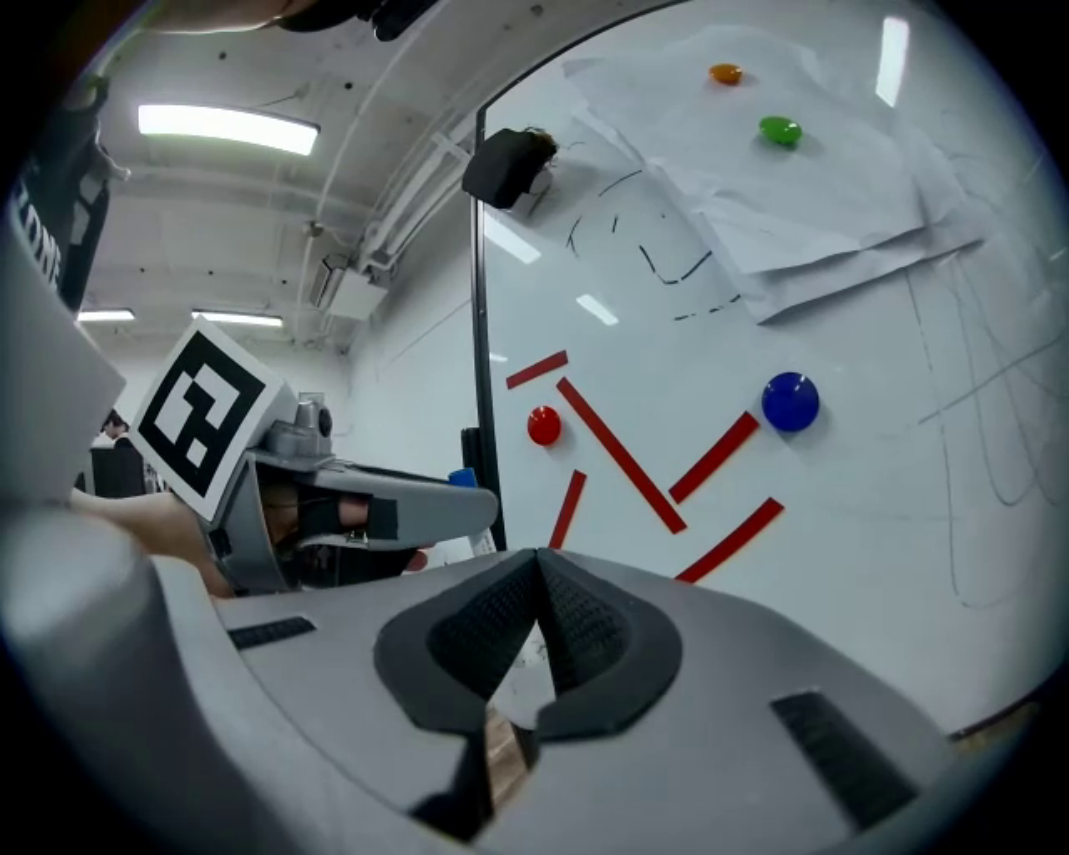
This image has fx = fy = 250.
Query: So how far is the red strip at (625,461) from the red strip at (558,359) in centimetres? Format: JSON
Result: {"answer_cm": 8.9}
